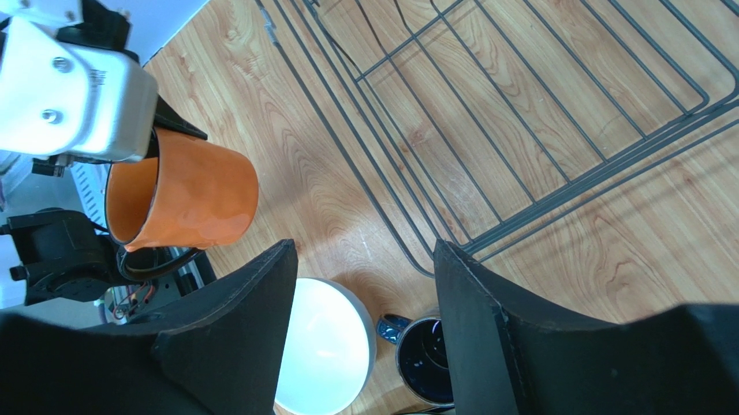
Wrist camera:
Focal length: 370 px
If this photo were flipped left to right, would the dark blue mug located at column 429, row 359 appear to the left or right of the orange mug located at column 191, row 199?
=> left
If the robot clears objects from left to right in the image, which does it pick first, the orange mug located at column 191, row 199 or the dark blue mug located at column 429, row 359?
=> the orange mug
